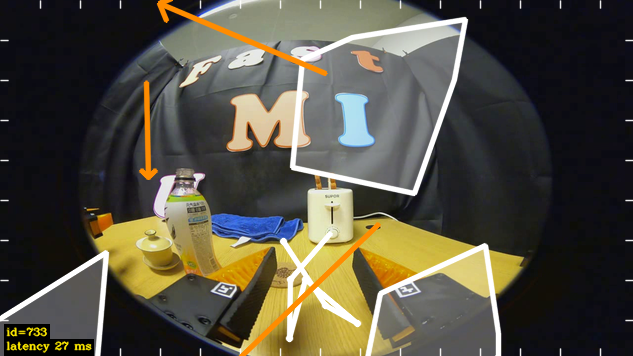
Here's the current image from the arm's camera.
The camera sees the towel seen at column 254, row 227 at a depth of five hundred forty-three millimetres.
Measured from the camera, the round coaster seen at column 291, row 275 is two hundred sixty-two millimetres away.
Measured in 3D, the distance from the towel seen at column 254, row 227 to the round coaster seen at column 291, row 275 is three hundred thirty-six millimetres.
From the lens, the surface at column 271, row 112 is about six hundred ninety-six millimetres away.
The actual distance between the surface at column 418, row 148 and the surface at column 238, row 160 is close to nine hundred sixty millimetres.
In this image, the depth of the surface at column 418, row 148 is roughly seven hundred forty millimetres.
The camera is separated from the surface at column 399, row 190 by seven hundred fifty-nine millimetres.
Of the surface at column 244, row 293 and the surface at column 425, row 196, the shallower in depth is the surface at column 244, row 293.
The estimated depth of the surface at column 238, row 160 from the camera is seven hundred thirty millimetres.
